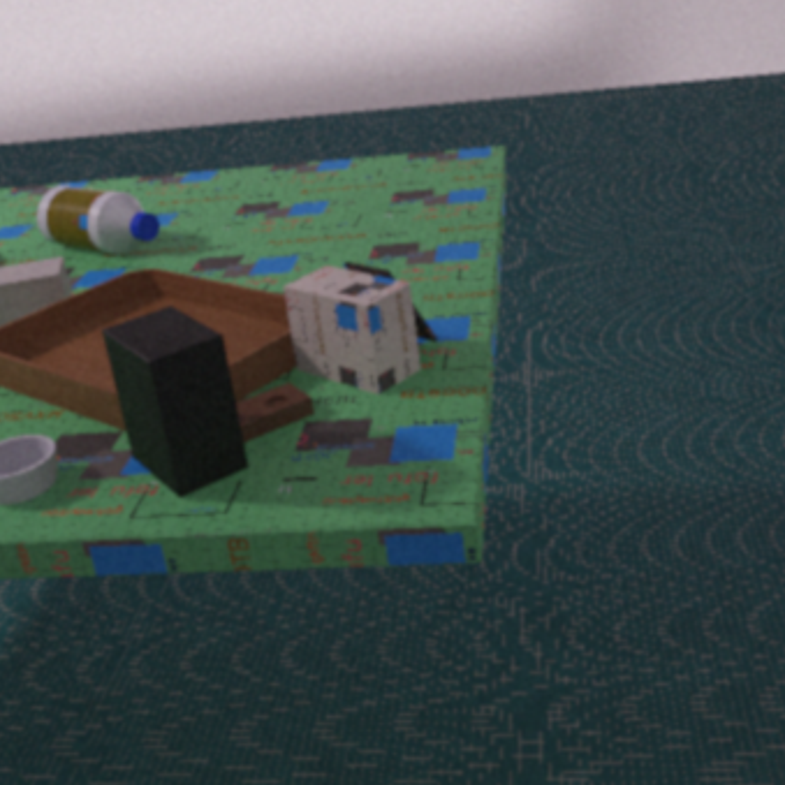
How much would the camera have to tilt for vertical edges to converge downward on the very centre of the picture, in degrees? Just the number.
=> 63
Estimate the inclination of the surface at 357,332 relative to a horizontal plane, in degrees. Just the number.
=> 89
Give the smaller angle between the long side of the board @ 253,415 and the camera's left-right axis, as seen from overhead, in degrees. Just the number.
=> 34
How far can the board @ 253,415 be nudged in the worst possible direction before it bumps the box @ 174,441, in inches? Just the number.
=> 0.3
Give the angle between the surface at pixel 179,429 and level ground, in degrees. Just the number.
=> 90
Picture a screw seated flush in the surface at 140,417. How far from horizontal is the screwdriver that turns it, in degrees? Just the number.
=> 0
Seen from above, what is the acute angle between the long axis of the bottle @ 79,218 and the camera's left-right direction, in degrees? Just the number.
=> 35
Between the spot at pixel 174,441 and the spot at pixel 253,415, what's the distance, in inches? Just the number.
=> 3.5
